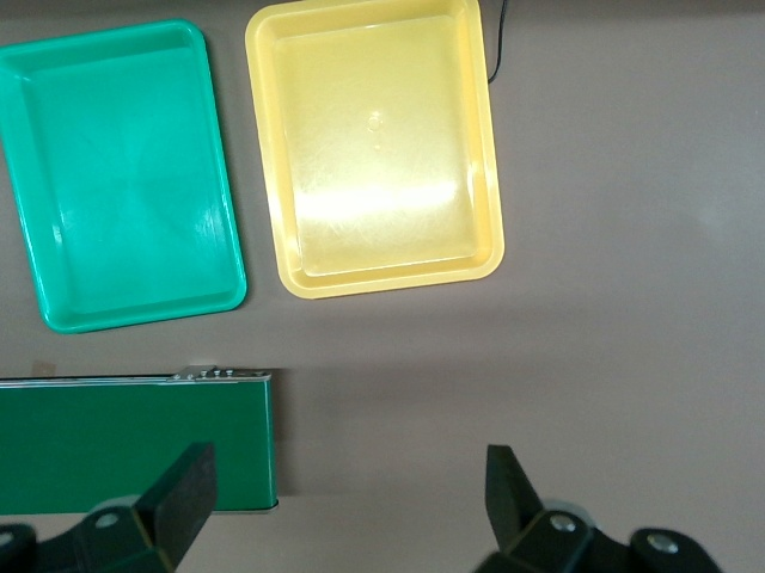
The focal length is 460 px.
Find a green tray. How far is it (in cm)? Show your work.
Location: (110, 130)
Edge pixels: (93, 32), (142, 322)
Apparent span = √((142 − 93)² + (322 − 32)²) = 294 px
Actual span ≈ 33.7 cm
Depth = focal length × actual span ÷ apparent span = 460 × 33.7 ÷ 294 = 52.7 cm
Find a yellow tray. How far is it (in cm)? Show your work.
Location: (371, 92)
Edge pixels: (261, 155), (490, 128)
Apparent span = √((490 − 261)² + (155 − 128)²) = 231 px
Actual span ≈ 26.3 cm
Depth = focal length × actual span ÷ apparent span = 460 × 26.3 ÷ 231 = 52.4 cm
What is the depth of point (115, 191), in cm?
55.7
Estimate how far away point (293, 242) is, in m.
0.55
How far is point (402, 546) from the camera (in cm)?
59.6
